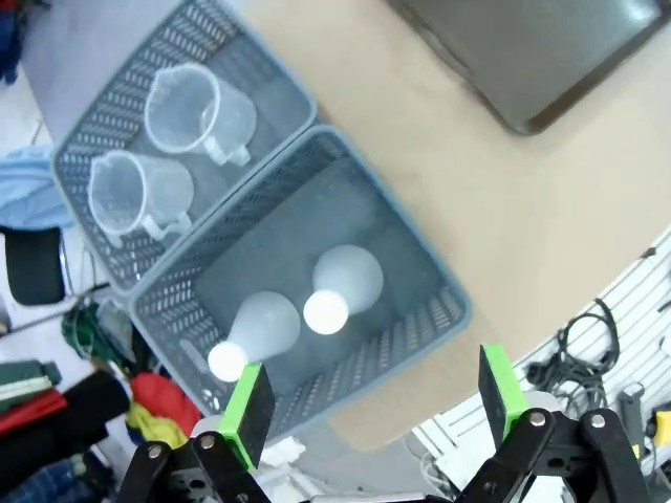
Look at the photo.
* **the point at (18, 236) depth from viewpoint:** 1173 mm
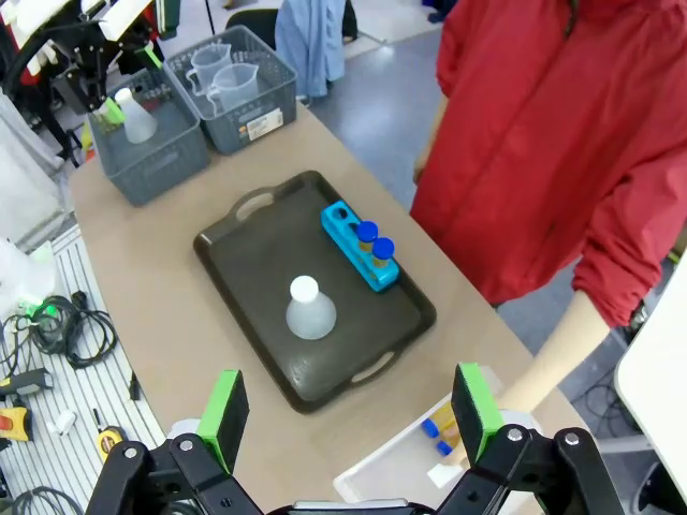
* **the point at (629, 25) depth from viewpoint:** 311 mm
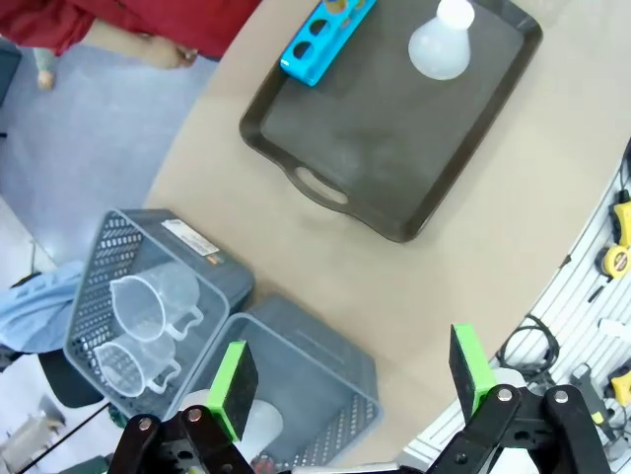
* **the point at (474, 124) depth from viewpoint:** 436 mm
